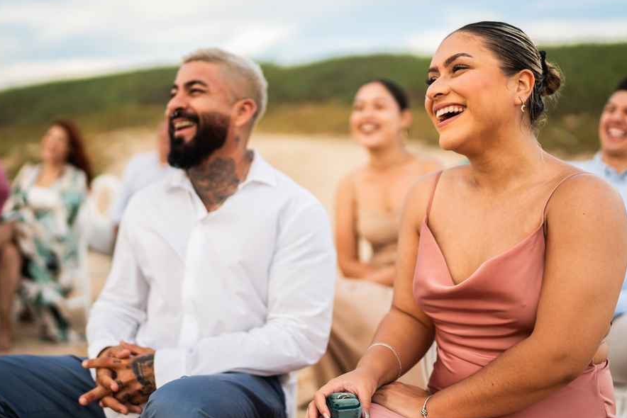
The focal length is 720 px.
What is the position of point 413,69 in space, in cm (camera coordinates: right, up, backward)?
(345, 481, -2478)

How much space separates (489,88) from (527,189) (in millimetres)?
318

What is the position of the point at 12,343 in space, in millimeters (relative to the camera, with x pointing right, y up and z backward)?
(-2714, -1211, -6501)

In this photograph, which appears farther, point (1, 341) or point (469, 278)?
point (1, 341)

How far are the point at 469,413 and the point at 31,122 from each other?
82.6ft

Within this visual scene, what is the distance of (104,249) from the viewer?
663 centimetres

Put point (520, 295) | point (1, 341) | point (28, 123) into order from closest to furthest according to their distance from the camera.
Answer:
point (520, 295), point (1, 341), point (28, 123)

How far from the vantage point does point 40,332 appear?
6.76 meters

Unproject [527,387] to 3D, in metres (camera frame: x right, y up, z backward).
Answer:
(0.58, -0.48, -1.95)

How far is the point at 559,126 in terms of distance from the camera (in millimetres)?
18296

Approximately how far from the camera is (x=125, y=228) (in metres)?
2.98

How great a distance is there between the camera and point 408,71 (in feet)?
81.2

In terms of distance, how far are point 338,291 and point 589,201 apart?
242 centimetres

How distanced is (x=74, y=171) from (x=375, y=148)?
11.5 ft

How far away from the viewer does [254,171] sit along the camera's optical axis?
9.73 ft

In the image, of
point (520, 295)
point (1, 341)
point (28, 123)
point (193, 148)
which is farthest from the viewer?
point (28, 123)

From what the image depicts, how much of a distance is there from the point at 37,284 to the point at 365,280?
12.0 ft

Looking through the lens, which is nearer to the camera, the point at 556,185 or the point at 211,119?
the point at 556,185

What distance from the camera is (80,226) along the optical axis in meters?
6.86

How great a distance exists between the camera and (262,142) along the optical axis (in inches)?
770

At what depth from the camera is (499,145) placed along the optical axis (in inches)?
83.9

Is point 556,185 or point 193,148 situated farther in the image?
point 193,148

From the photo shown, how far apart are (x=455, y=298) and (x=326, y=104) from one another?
22659 mm
